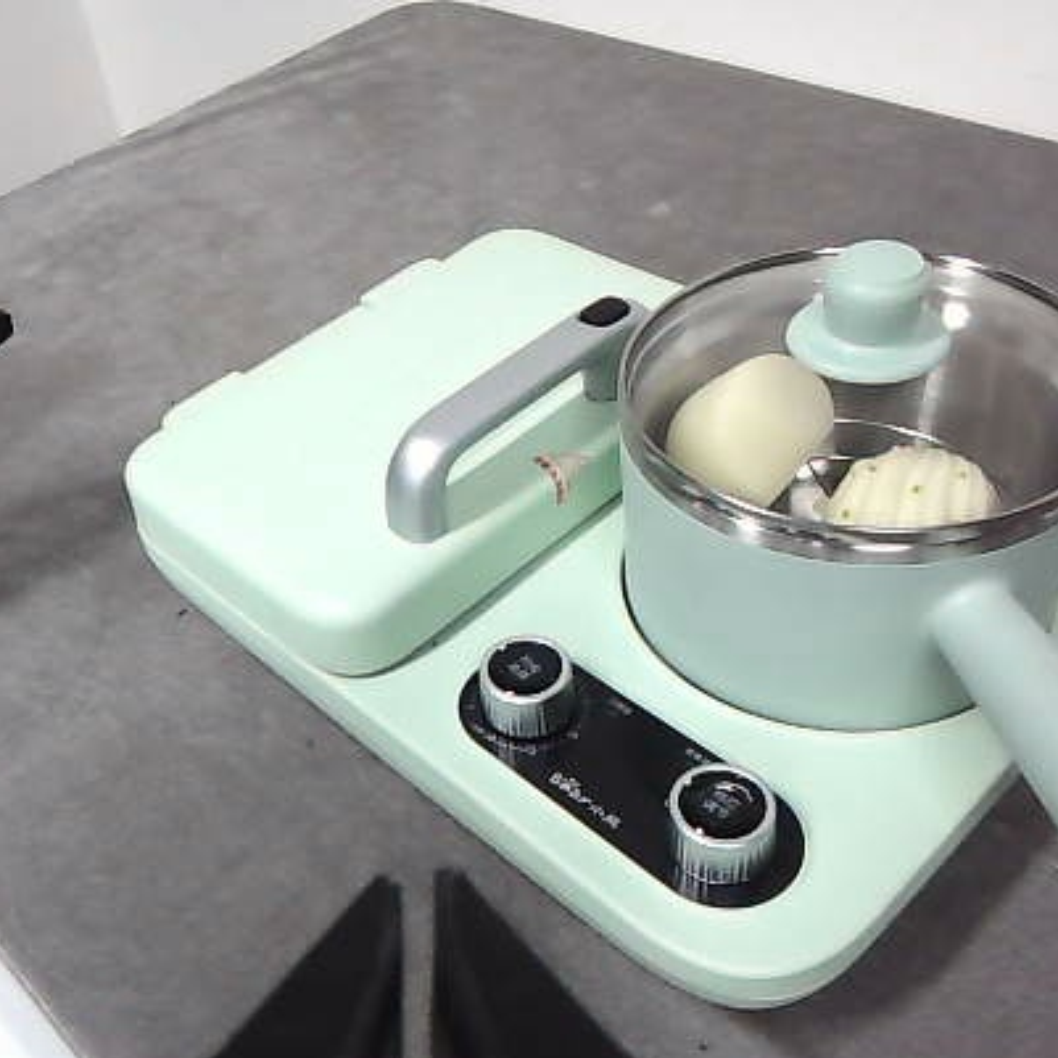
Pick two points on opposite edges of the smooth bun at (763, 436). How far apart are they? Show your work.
Physical size ~ 4.3 cm
Edge pixels: (704, 385), (798, 466)
Apparent size = sqrt((798 - 704)**2 + (466 - 385)**2) = 124 px
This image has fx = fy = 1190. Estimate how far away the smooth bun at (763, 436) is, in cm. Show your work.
Depth = focal length * physical size / apparent size = 1190 * 4.3 / 124 = 41.3 cm
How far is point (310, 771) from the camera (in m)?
0.491
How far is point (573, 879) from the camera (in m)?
0.383
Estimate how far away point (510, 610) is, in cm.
46.7
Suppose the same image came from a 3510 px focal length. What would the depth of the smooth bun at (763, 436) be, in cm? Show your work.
Depth = focal length * physical size / apparent size = 3510 * 4.3 / 124 = 121.7 cm
